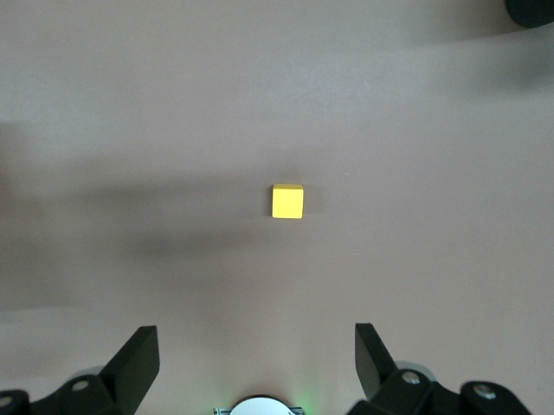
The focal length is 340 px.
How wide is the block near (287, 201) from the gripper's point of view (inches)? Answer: Approx. 2.1 inches
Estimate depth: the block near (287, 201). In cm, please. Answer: Approx. 54.6 centimetres
